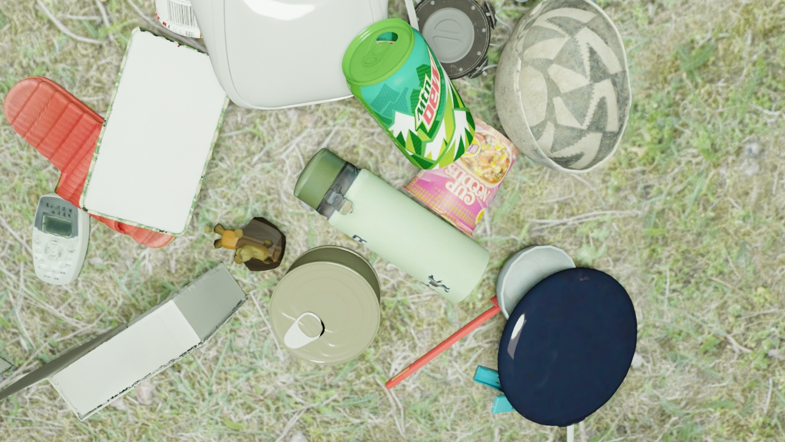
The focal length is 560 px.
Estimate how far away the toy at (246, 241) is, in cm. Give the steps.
Opposite edges: (213, 243), (286, 243)
Actual span across the view ≈ 8.6 cm
Span in pixels = 286 - 213 = 73 px
Depth = focal length × actual span / span in pixels = 560 × 8.6 / 73 = 66.0 cm
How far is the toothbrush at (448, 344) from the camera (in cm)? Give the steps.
Opposite edges: (388, 389), (497, 301)
Actual span across the view ≈ 17.9 cm
Span in pixels = √((497 - 388)² + (389 - 301)²) = 140 px
Depth = focal length × actual span / span in pixels = 560 × 17.9 / 140 = 71.6 cm
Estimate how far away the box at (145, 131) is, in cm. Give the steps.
Opposite edges: (185, 47), (131, 225)
Actual span across the view ≈ 20.3 cm
Span in pixels = √((185 - 131)² + (225 - 47)²) = 186 px
Depth = focal length × actual span / span in pixels = 560 × 20.3 / 186 = 61.1 cm
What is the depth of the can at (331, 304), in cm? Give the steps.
Opposite edges: (325, 245), (325, 364)
Actual span across the view ≈ 14.3 cm
Span in pixels = 364 - 245 = 119 px
Depth = focal length × actual span / span in pixels = 560 × 14.3 / 119 = 67.3 cm
